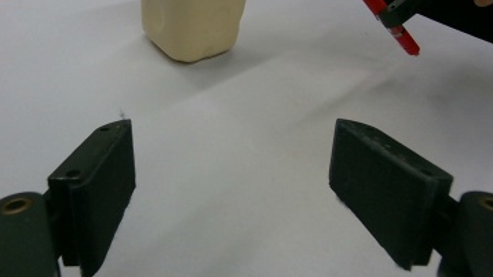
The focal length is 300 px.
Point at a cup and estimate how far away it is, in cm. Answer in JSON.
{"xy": [197, 3], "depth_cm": 25.0}
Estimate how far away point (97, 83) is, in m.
0.266
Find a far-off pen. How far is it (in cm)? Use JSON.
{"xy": [380, 10], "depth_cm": 25.9}
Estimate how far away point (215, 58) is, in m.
0.319
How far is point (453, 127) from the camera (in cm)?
29.0
